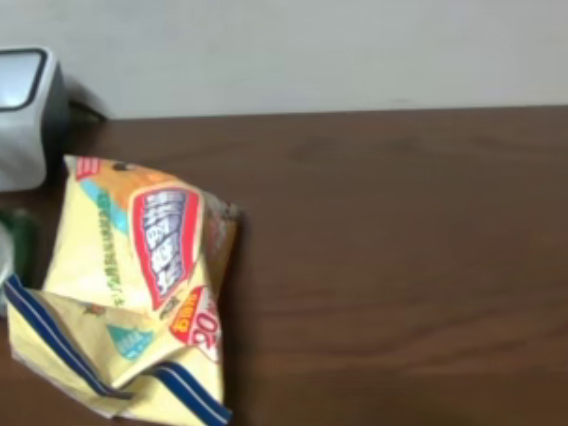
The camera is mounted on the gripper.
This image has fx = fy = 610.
Tell me if the spot at (x=443, y=173) is farther away than the spot at (x=373, y=32).
[1] Yes [2] No
2
What distance is the spot at (x=291, y=113) from the camera at?
[1] 91 inches [2] 58 inches [3] 38 inches [4] 24 inches
4
How far from the camera would you say the spot at (x=224, y=100) is?
[1] 49 inches [2] 24 inches
2
Tell me how far into the scene the spot at (x=81, y=15) sits, measured from the camera.
[1] 22 inches [2] 40 inches
1
